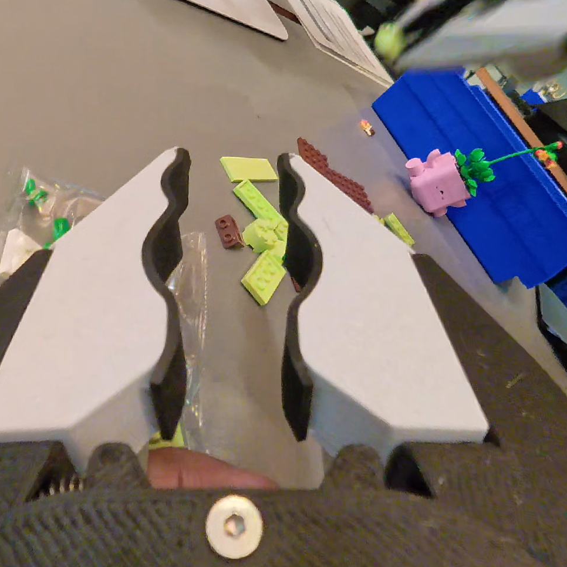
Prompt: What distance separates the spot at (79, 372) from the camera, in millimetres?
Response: 72 millimetres, roughly.

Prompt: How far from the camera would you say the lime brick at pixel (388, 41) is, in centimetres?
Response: Roughly 20.3 centimetres.

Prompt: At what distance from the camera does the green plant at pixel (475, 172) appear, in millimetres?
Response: I'd estimate 489 millimetres.

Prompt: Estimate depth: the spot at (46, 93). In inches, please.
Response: 7.3 inches from the camera.

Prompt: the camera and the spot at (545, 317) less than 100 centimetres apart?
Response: yes

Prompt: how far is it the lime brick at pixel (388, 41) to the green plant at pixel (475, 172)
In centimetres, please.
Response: They're about 32.2 centimetres apart.

